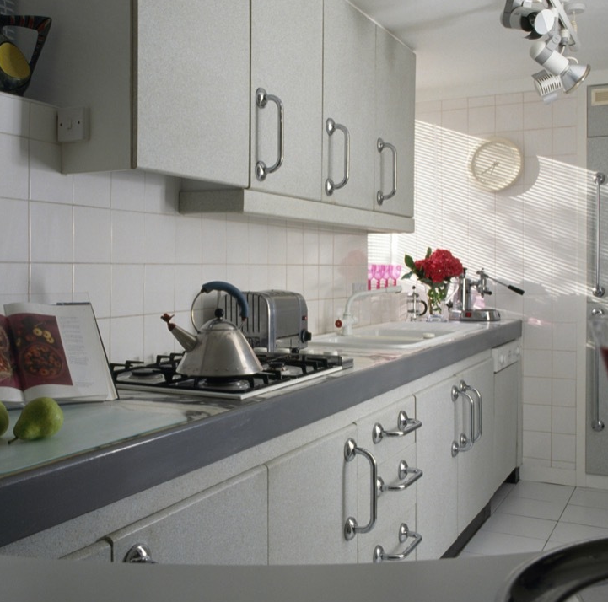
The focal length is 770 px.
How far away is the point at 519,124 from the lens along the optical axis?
459cm

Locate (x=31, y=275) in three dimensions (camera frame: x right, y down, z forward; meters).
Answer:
(-0.70, -0.07, 1.95)

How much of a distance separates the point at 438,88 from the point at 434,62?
62 centimetres

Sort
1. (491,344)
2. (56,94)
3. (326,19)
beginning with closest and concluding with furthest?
(56,94) → (326,19) → (491,344)

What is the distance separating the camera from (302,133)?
266cm

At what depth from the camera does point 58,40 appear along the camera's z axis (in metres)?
2.02

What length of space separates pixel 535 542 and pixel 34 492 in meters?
2.93

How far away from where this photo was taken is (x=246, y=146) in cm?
234

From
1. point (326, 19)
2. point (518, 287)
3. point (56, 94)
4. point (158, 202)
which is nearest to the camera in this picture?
point (56, 94)

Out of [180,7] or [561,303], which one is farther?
[561,303]

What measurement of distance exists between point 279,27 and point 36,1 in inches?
31.6

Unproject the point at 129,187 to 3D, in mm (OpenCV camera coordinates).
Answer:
(-526, -341, 2279)

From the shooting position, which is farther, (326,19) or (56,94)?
(326,19)

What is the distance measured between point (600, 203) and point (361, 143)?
6.29ft

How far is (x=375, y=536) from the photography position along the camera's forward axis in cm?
237

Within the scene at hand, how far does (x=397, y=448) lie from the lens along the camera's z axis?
8.41 ft

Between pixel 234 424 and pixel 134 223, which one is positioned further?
pixel 134 223

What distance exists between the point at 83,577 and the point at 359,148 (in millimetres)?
2697

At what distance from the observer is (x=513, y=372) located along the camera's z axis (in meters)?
4.37

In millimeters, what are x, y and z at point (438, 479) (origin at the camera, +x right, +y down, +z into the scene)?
(514, 686, 3022)

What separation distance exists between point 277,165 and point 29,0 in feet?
2.91

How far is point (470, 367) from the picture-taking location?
3.52 meters

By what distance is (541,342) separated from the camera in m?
4.57
